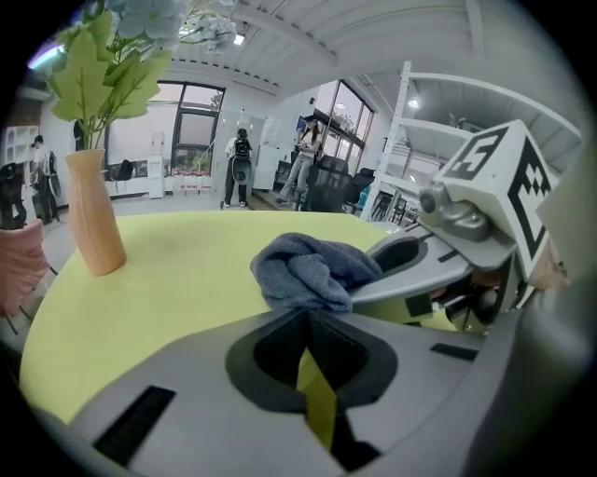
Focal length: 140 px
From the lens, the surface at (207, 149) is about 2.61 m away.
The surface at (204, 131) and the surface at (321, 172) differ in depth, and the closer of them is the surface at (321, 172).
For the surface at (332, 297) versus the surface at (220, 175), closer to the camera is the surface at (332, 297).
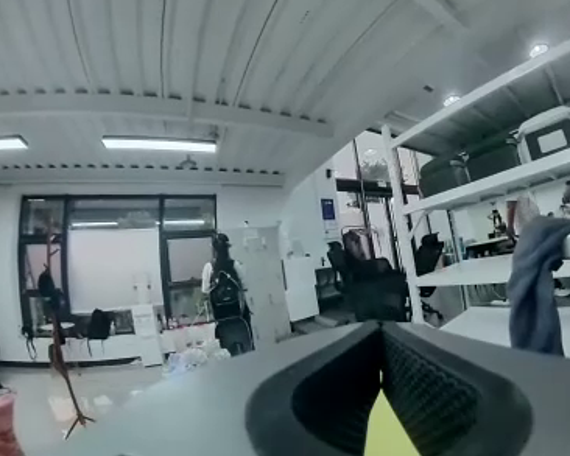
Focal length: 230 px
From the lens, the cloth located at (539, 284) is about 0.14 m away.
The surface at (284, 301) and the surface at (362, 254) differ in depth, and the closer of them is the surface at (284, 301).
For the surface at (214, 91) versus the surface at (344, 232), closer to the camera is the surface at (214, 91).
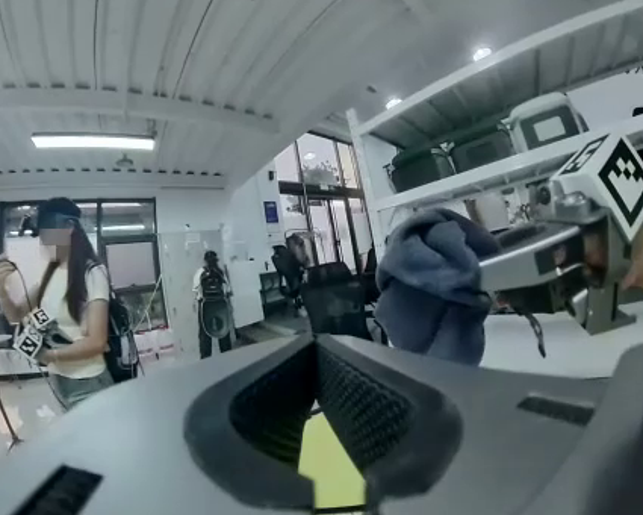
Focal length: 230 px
From the lens, the surface at (152, 153) is about 2.49 m away.
The surface at (130, 126) and the surface at (395, 31) differ in depth, and the closer of them is the surface at (395, 31).
For the surface at (359, 314) versus the surface at (111, 234), closer to the camera is the surface at (359, 314).
